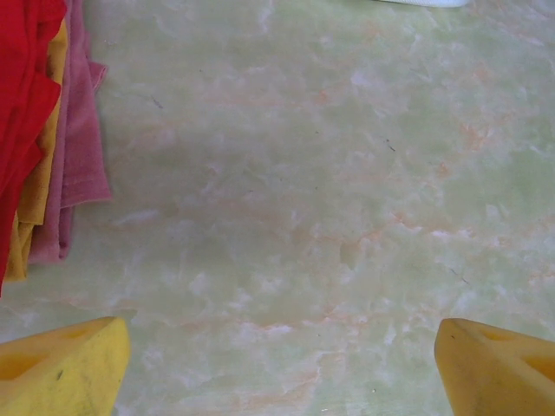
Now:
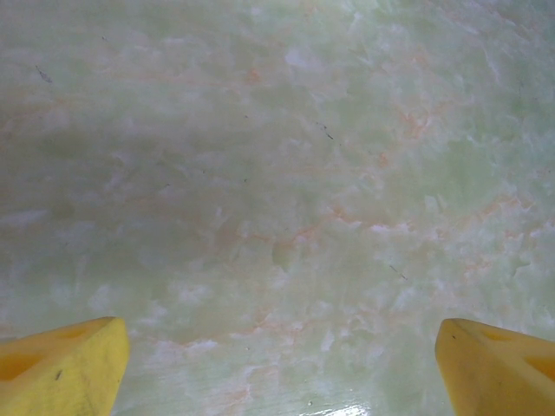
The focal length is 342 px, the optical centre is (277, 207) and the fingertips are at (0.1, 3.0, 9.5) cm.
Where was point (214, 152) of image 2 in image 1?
[290, 163]
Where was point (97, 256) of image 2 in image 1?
[196, 249]
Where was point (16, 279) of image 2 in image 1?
[136, 264]
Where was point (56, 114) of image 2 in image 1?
[166, 133]
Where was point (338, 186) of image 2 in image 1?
[400, 194]
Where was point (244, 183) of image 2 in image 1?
[315, 190]
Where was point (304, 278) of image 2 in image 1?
[368, 276]
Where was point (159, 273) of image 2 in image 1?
[244, 265]
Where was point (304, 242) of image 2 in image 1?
[369, 243]
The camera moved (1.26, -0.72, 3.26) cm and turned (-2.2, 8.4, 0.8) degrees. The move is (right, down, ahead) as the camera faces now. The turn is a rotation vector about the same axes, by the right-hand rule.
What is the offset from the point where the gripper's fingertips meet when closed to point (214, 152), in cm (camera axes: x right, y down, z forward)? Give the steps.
Same point in image 1: (290, 163)
Lens distortion: small
With the camera's turn undone = (290, 163) rotated by (2.2, -8.4, -0.8) degrees = (239, 149)
Shift in x = 239 - 214 = 25 px
Pixels from centre = 239 - 277 = -38 px
Depth = (focal length * move right - pixels from centre * move ahead) / shift = (342 * 1.26 - (-38) * 3.26) / 25 = (430.92 - (-123.88)) / 25 = 554.8 / 25 = 22.2 cm
Right of the camera = (x - centre x) * depth / focal length = (214 - 277) * 22.2 / 342 = -4.1 cm
Down from the camera = (y - centre y) * depth / focal length = (152 - 207) * 22.2 / 342 = -3.6 cm
Offset = (right, down, depth) - fingertips = (-4.1, -3.6, 22.2) - (0.1, 3.0, 9.5) = (-4.2, -6.6, 12.7) cm
Would the fingertips close on that exact spot? no
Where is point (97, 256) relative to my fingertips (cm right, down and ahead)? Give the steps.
Same point in image 1: (196, 249)
Lens distortion: small
With the camera's turn undone = (196, 249) rotated by (2.2, -8.4, -0.8) degrees = (142, 239)
Shift in x = 142 - 97 = 45 px
Pixels from centre = 142 - 277 = -135 px
Depth = (focal length * move right - pixels from centre * move ahead) / shift = (342 * 1.26 - (-135) * 3.26) / 45 = (430.92 - (-440.1)) / 45 = 871.02 / 45 = 19.4 cm
Right of the camera = (x - centre x) * depth / focal length = (97 - 277) * 19.4 / 342 = -10.2 cm
Down from the camera = (y - centre y) * depth / focal length = (256 - 207) * 19.4 / 342 = 2.8 cm
Offset = (right, down, depth) - fingertips = (-10.2, 2.8, 19.4) - (0.1, 3.0, 9.5) = (-10.3, -0.2, 9.9) cm
Would the fingertips close on that exact spot? no
